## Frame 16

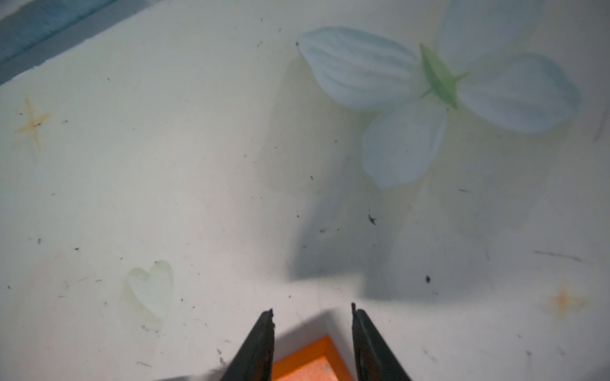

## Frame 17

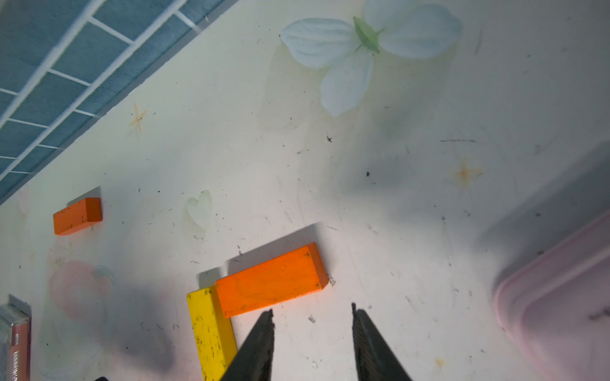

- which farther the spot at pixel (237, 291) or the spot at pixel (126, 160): the spot at pixel (126, 160)
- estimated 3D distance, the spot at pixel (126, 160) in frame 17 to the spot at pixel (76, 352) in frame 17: 26.9 cm
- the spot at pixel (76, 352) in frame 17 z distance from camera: 30.2 cm
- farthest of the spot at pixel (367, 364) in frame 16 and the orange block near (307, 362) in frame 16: the orange block near (307, 362) in frame 16
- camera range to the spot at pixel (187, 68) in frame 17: 22.1 cm
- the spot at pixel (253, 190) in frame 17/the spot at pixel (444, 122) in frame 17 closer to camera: the spot at pixel (444, 122) in frame 17
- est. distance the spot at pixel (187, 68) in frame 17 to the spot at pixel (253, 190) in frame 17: 14.7 cm
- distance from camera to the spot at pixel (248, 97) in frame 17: 18.6 cm
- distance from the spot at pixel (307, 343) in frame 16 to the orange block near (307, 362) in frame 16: 0.7 cm
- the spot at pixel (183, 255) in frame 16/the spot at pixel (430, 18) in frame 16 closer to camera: the spot at pixel (430, 18) in frame 16
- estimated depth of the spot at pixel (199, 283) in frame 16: 12.5 cm
